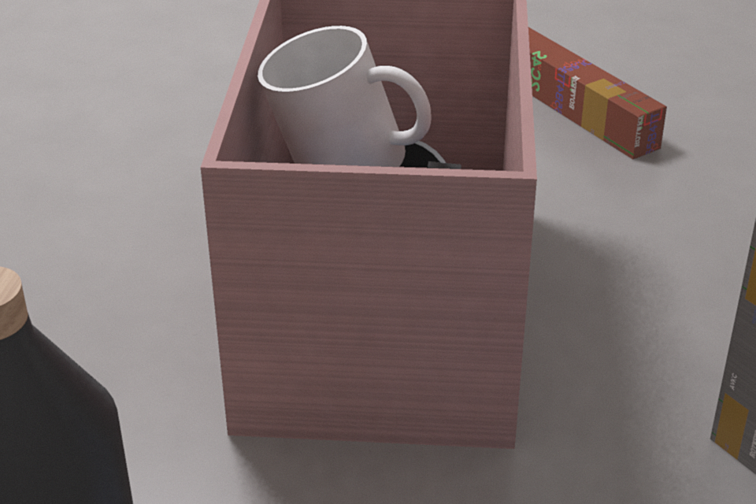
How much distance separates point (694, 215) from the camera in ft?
3.60

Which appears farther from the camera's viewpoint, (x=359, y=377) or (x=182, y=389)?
(x=182, y=389)

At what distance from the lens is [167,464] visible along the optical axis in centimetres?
85.5

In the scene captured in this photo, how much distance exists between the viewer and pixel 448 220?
75.9 centimetres

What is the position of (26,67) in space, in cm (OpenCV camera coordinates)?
(-37.3, -19.6, 133.1)

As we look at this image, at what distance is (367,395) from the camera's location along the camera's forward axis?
0.85 m

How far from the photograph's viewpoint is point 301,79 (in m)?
0.92

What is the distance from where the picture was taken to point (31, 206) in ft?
3.65

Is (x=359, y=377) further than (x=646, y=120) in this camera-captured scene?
No

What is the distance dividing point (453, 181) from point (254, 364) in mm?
197

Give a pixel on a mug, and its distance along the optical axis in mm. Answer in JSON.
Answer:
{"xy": [339, 102], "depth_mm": 849}

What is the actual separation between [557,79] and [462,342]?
1.607 feet

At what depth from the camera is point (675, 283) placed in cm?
101.9

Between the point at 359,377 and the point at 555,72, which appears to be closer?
the point at 359,377

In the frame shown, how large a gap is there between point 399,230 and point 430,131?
30.9 cm

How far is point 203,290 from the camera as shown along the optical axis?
1.01 metres

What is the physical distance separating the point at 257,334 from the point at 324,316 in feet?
0.16

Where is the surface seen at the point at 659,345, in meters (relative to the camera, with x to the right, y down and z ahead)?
(0.214, 0.071, 0.955)
